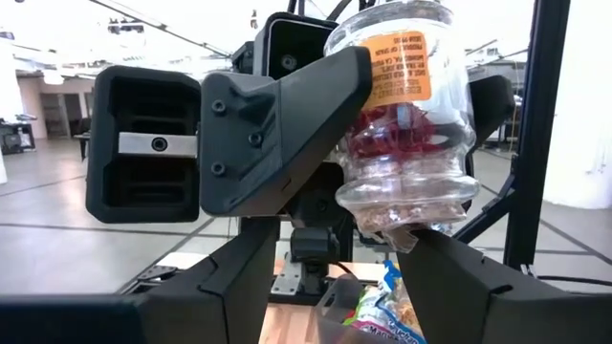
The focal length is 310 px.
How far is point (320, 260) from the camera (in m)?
0.612
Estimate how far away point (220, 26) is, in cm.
455.3
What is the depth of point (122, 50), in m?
4.883
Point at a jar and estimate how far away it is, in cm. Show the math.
Pixel: (404, 146)
Edges: (348, 130), (472, 120)
Span in the image = sqrt((472 - 348)^2 + (130 - 120)^2) = 124 px
True span: about 3.3 cm
Distance = focal length * true span / span in the image = 310 * 3.3 / 124 = 8.2 cm
